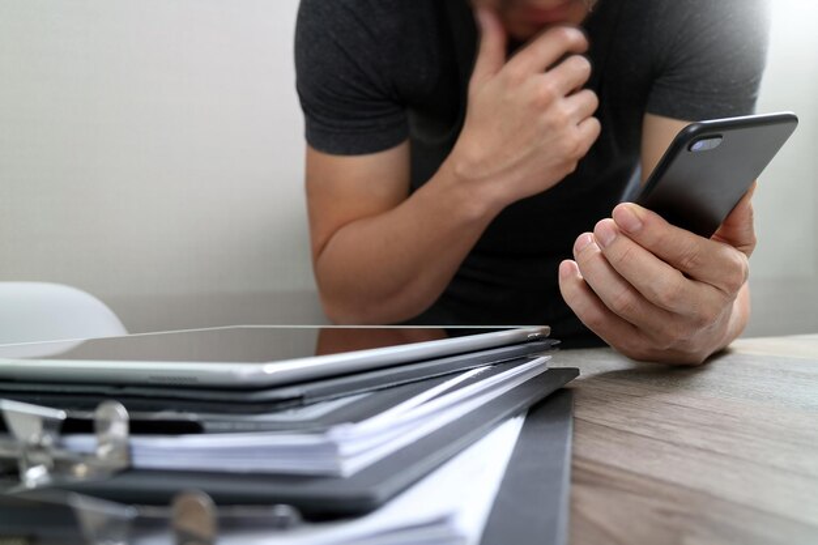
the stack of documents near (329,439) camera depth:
47.7 cm
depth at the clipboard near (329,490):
46.6 cm
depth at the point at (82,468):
49.2 cm
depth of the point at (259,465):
48.7 cm
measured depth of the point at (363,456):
49.2 cm
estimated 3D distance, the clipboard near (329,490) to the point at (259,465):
4.0 cm
